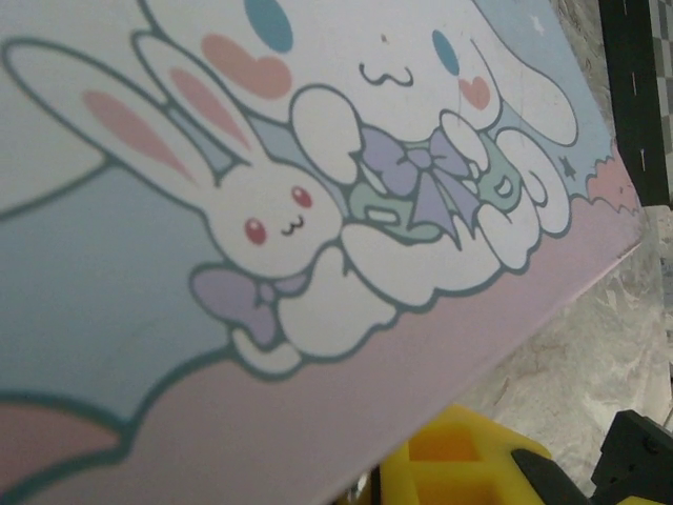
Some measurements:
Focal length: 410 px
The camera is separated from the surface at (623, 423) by 0.178 metres.
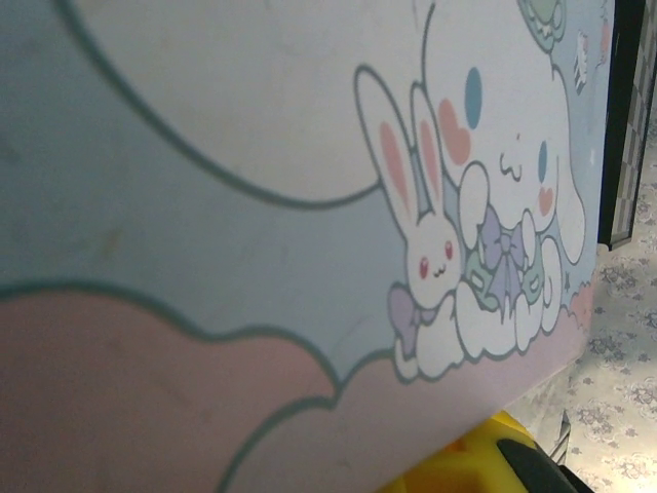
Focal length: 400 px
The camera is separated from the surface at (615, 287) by 0.627 metres.
